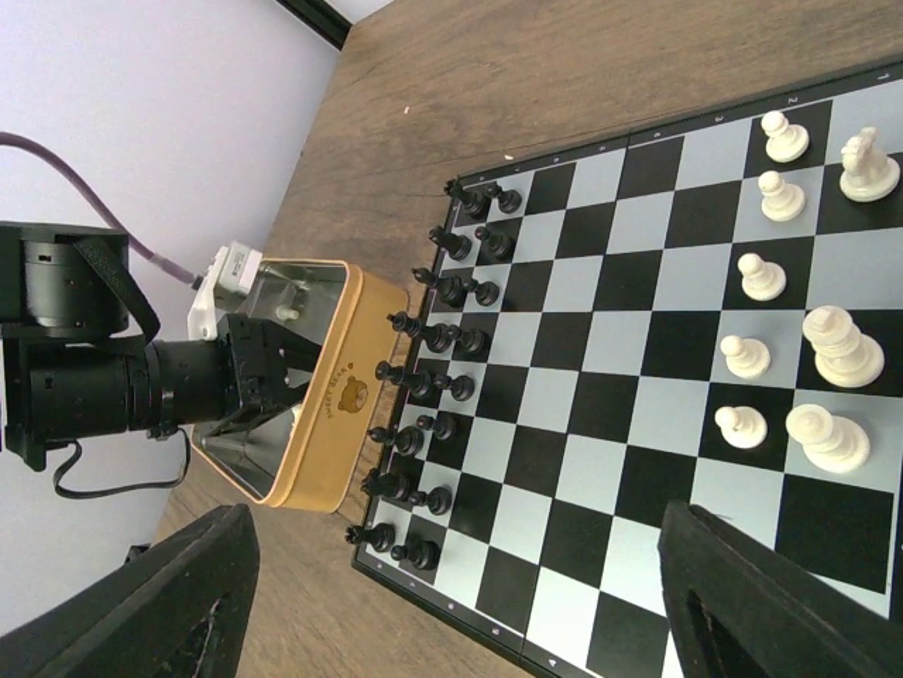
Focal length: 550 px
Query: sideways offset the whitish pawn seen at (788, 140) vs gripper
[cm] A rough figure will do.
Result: right 14cm
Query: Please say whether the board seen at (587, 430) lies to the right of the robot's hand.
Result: yes
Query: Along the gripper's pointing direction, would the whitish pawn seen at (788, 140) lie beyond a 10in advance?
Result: no
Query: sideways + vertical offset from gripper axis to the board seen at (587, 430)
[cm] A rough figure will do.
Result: right 6cm, down 8cm
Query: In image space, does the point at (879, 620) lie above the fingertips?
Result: no
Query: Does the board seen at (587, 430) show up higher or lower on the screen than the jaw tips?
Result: higher
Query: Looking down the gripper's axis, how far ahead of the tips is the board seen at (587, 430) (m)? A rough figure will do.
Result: 0.15m
